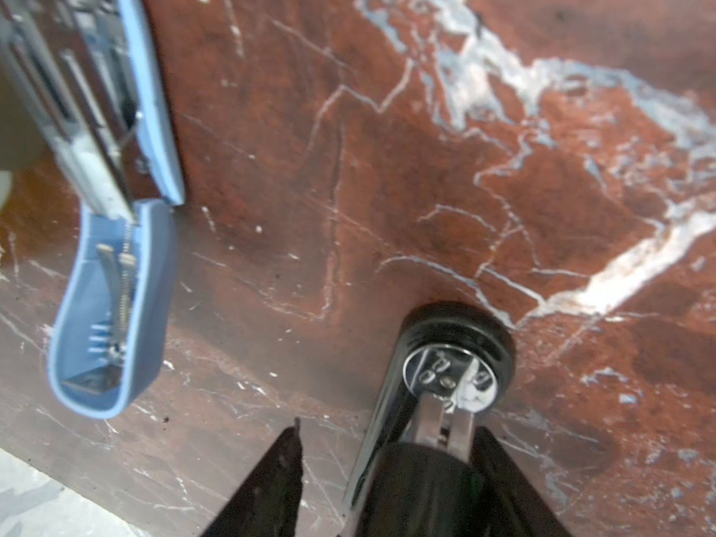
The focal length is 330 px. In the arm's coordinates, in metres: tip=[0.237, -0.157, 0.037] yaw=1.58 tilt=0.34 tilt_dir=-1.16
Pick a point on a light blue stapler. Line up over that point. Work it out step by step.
Light blue stapler: pixel (66, 29)
Where the gripper would land: (409, 360)
Gap right in the picture ~ -0.075 m
Gap up in the picture ~ 0.093 m
Picture right, in the arm's axes = (cos(yaw), sin(yaw)) = (cos(1.58), sin(1.58)) = (-0.009, 1.000)
Picture up, in the arm's axes = (-sin(yaw), cos(yaw)) = (-1.000, -0.009)
Move = gap right * picture right + gap up * picture up = -0.075 * (-0.009, 1.000) + 0.093 * (-1.000, -0.009) = (-0.092, -0.076) m
Goal = tip + move = (0.237, -0.157) + (-0.092, -0.076) = (0.145, -0.233) m
Distance to move = sqrt((-0.092)**2 + (-0.076)**2) = 0.119 m
Lined up already (within 0.02 m)? 0.119 >= 0.02, so no
